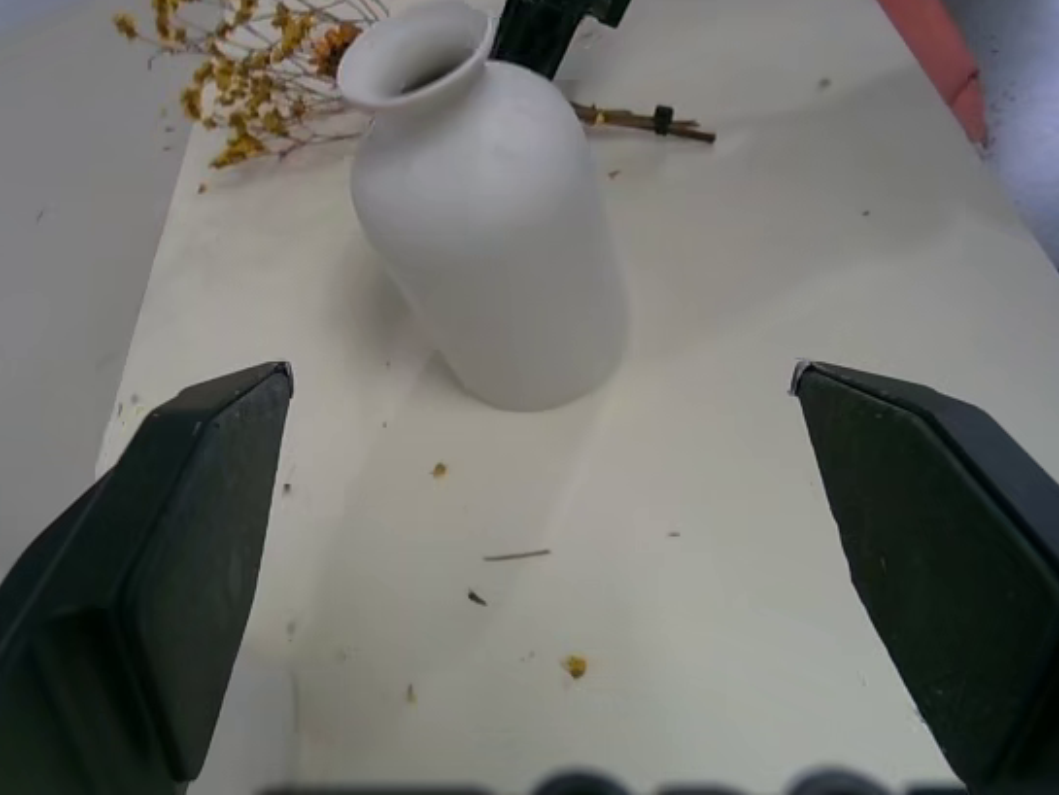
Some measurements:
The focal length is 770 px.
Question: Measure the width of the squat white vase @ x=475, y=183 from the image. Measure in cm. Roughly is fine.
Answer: 7 centimeters

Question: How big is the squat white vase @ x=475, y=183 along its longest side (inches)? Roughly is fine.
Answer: 6 inches

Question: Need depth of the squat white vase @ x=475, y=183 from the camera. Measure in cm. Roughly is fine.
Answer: 22 centimeters

